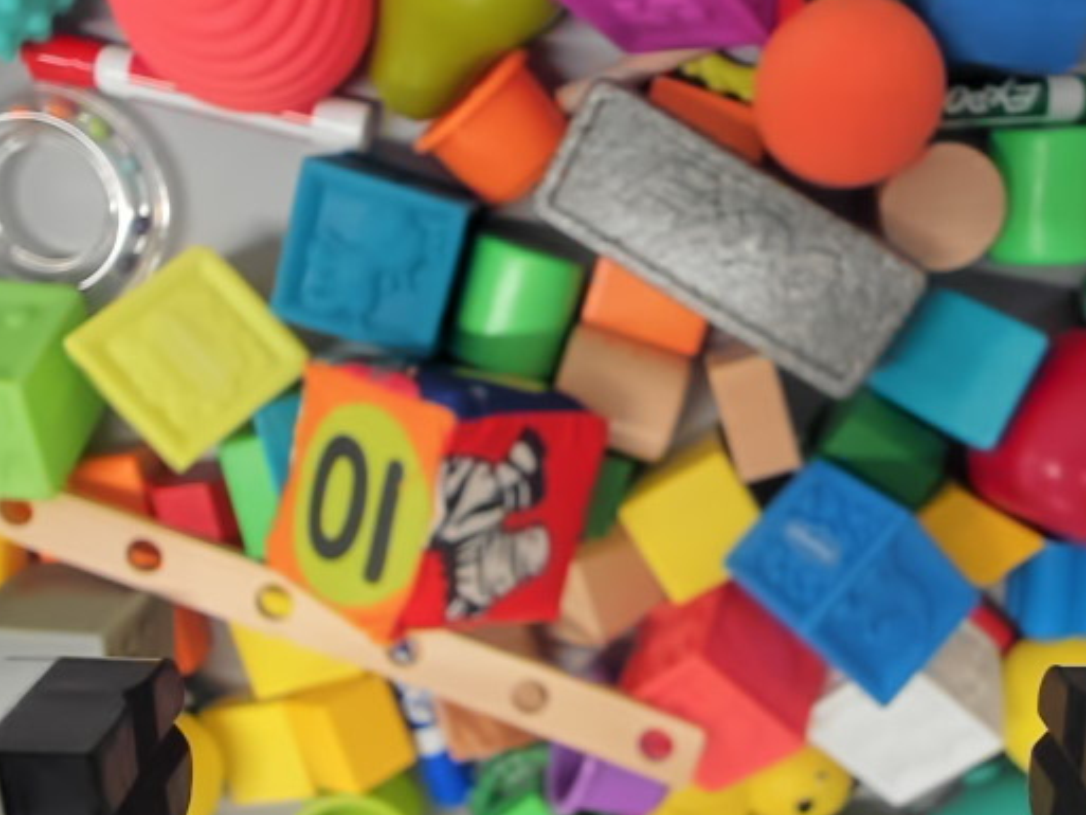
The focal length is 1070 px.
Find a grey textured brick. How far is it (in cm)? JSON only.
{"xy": [729, 236], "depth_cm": 35.3}
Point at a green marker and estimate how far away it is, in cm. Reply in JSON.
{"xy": [1048, 98], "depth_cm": 38.5}
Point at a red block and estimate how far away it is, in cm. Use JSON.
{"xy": [725, 678], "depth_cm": 38.2}
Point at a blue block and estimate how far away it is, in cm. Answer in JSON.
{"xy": [852, 572], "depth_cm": 35.0}
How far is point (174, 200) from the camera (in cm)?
40.5
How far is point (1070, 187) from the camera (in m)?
0.369
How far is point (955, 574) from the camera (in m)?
0.369
